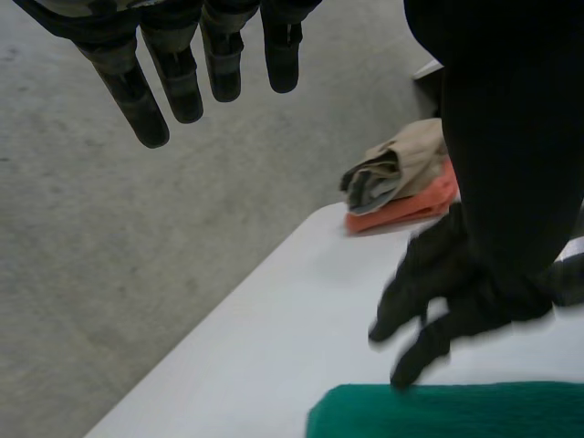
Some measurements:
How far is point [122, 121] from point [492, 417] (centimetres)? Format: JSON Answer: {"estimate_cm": 72.3}
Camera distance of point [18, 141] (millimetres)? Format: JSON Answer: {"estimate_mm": 568}
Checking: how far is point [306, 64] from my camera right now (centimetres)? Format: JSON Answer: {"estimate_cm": 111.5}
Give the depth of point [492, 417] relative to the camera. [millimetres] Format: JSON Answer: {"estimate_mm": 262}
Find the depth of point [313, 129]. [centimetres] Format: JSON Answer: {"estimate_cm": 109.2}
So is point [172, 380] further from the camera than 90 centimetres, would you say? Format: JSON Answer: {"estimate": false}
